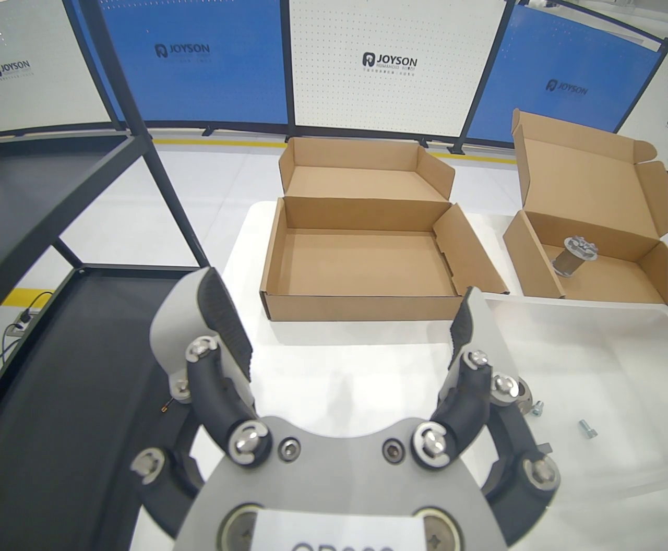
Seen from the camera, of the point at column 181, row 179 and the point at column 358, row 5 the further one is the point at column 181, row 179.
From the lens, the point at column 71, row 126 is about 1.8 m away.
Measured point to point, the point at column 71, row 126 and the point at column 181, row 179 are 1.3 m apart.
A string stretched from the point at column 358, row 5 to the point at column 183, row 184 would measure 1.5 m.
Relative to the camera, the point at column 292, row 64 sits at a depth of 1.5 m.
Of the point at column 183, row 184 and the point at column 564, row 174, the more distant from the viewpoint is the point at column 183, row 184.
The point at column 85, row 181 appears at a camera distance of 0.3 m.
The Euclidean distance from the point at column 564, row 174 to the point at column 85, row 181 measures 0.8 m.
